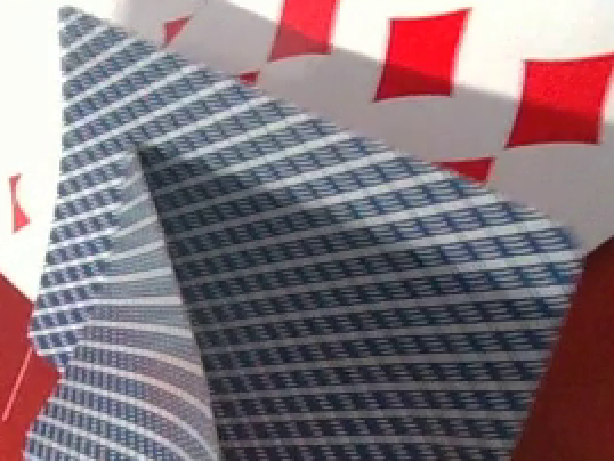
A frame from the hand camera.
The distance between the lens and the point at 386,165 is 11.3 cm.
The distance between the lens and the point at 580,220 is 10.9 cm.
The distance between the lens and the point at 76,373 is 13.9 cm.
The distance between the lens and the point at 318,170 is 11.8 cm.
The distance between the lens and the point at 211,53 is 13.3 cm.
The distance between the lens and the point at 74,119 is 13.8 cm.
